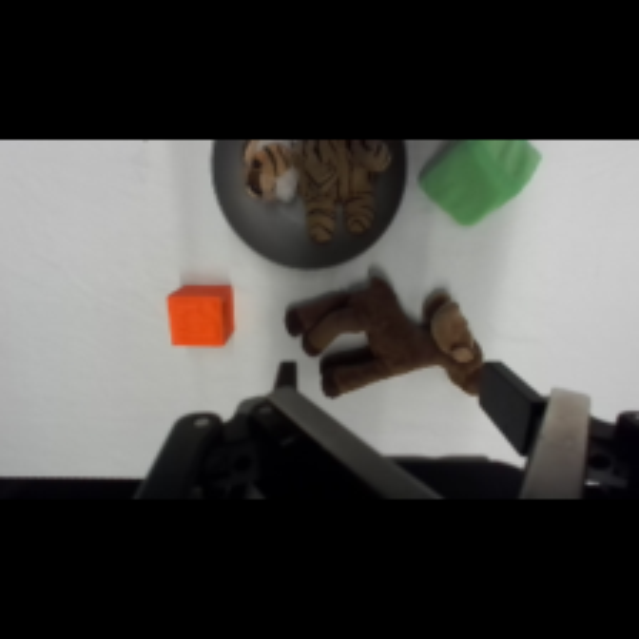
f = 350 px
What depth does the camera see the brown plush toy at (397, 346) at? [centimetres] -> about 37.4 centimeters
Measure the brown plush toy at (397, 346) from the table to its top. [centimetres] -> about 5.2 centimeters
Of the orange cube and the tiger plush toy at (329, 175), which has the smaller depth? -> the tiger plush toy
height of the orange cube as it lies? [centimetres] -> about 4.6 centimeters
